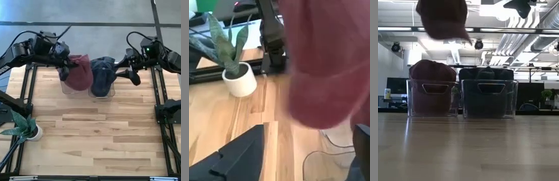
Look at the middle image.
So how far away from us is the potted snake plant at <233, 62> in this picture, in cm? It's roughly 63.9cm from the lens.
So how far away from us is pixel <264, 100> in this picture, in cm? It's roughly 67.6cm from the lens.
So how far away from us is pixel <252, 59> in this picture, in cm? It's roughly 82.9cm from the lens.
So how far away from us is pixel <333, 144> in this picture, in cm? It's roughly 50.1cm from the lens.
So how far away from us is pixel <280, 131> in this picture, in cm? It's roughly 56.9cm from the lens.
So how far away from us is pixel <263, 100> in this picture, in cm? It's roughly 67.7cm from the lens.
